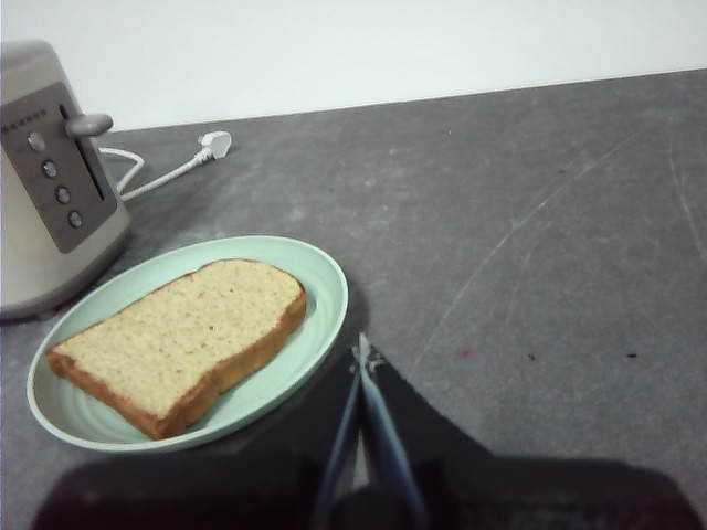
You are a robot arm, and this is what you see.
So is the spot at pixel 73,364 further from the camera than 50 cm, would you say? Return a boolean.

false

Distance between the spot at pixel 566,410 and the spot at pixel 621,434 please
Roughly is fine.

about 3 cm

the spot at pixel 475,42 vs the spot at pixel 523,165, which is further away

the spot at pixel 475,42

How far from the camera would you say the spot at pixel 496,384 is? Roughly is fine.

about 28 cm

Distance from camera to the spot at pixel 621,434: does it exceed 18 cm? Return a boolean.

true

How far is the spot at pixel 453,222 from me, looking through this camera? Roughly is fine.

about 43 cm

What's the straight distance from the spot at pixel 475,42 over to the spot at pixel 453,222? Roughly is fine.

about 37 cm

